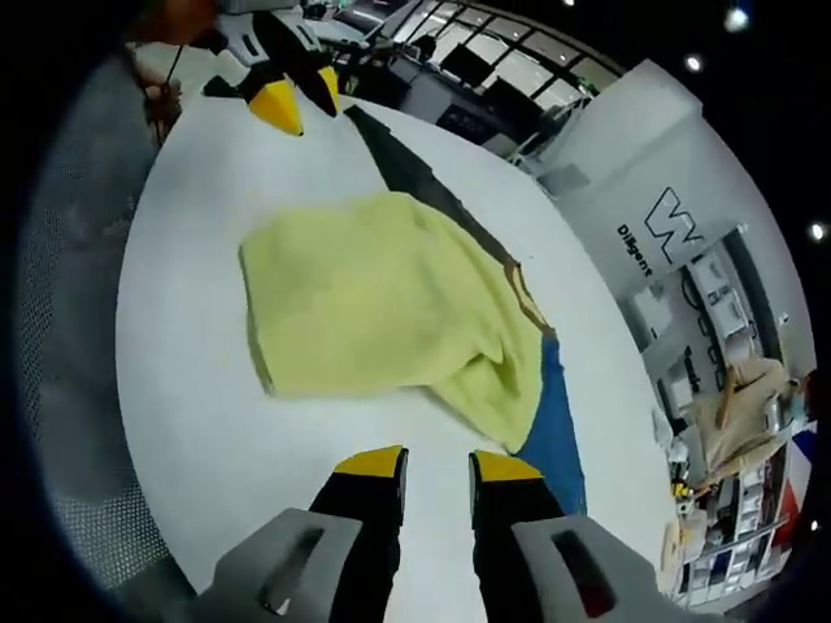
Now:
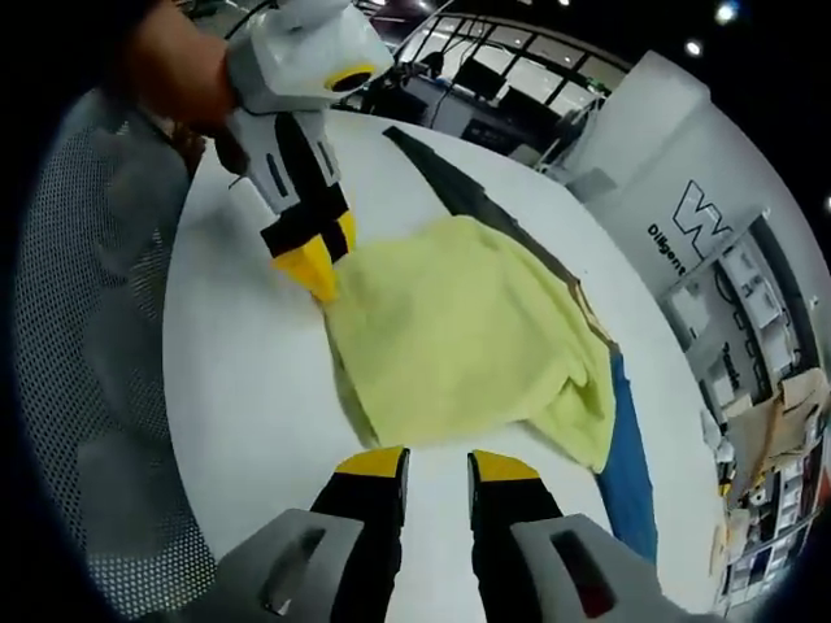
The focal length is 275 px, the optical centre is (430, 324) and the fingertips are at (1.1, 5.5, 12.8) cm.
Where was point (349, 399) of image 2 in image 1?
[257, 346]
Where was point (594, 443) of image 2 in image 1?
[508, 421]
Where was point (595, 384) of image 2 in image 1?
[512, 363]
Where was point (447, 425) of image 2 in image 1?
[341, 381]
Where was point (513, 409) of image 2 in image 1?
[415, 375]
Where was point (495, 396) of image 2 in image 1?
[393, 359]
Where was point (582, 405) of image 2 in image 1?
[498, 382]
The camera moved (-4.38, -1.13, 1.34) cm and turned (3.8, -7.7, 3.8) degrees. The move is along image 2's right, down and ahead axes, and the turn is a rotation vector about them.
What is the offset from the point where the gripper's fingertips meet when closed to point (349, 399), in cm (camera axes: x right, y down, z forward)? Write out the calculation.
Match in image 1: (257, 346)
Lens distortion: too large to triangulate
Depth by eye ≈ 15.4 cm
Right of the camera ≈ -4.8 cm
Down from the camera ≈ 4.5 cm
Offset = (right, down, depth) - fingertips = (-4.8, 4.5, 15.4) - (1.1, 5.5, 12.8) = (-5.9, -1.0, 2.6) cm
If I closed now, would that point be between the fingertips? no
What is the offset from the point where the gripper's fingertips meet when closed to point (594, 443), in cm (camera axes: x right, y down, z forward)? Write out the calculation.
Match in image 1: (508, 421)
Lens distortion: too large to triangulate
Depth by eye ≈ 21.2 cm
Right of the camera ≈ 15.6 cm
Down from the camera ≈ 11.4 cm
Offset = (right, down, depth) - fingertips = (15.6, 11.4, 21.2) - (1.1, 5.5, 12.8) = (14.5, 5.9, 8.4) cm
If I closed now, would that point be between the fingertips? no
